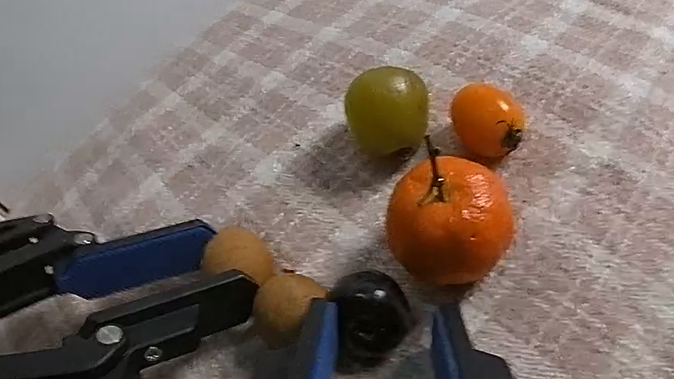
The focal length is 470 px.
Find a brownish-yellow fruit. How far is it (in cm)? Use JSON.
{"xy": [285, 298], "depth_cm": 13.2}
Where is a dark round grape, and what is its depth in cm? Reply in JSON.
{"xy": [373, 305], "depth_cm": 12.4}
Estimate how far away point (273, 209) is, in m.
0.173
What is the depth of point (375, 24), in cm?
22.7
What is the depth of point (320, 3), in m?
0.256
